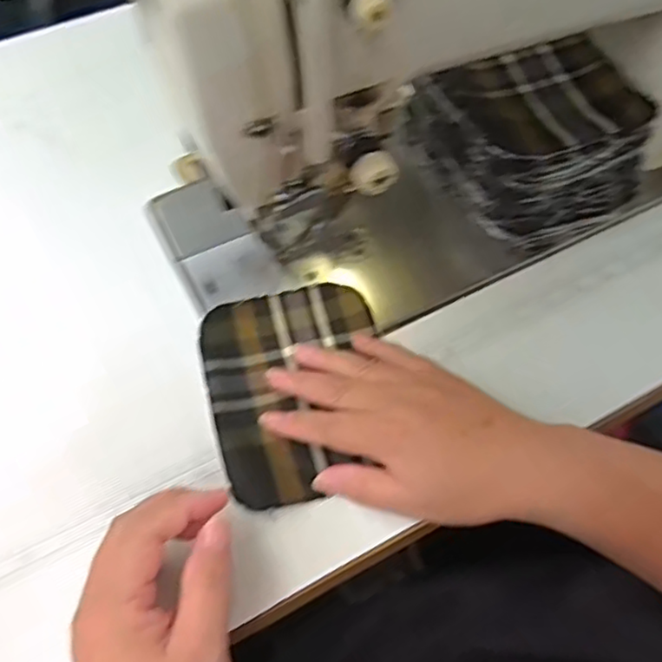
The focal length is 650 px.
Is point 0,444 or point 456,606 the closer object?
point 0,444

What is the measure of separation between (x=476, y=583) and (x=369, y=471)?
0.195 m

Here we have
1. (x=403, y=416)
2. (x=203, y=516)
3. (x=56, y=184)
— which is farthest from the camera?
(x=56, y=184)

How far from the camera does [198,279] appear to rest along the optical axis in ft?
1.508

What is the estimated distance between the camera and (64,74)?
0.548 metres

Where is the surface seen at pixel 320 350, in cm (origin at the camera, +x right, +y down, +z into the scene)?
(-0.6, 1.3, 41.8)

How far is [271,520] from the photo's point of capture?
1.215 feet

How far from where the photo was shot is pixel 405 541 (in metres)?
0.357

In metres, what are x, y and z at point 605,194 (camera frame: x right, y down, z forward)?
(0.187, -0.092, 0.439)

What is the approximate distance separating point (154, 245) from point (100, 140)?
10.2cm

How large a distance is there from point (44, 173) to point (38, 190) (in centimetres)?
1.6

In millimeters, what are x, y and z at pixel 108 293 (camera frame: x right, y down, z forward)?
(-153, -25, 464)

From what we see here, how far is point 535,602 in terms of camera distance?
0.468m

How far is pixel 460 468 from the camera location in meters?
0.342

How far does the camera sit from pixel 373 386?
15.01 inches

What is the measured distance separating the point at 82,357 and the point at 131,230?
3.90 inches

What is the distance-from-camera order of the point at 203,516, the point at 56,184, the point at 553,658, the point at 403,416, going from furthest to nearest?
the point at 56,184, the point at 553,658, the point at 403,416, the point at 203,516

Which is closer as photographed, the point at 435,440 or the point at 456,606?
the point at 435,440

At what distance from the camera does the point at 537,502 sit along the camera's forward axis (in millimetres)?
330

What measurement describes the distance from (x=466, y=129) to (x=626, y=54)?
0.128 metres

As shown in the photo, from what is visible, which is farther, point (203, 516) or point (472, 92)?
point (472, 92)

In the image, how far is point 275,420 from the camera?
394 millimetres

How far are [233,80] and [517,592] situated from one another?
0.398 m
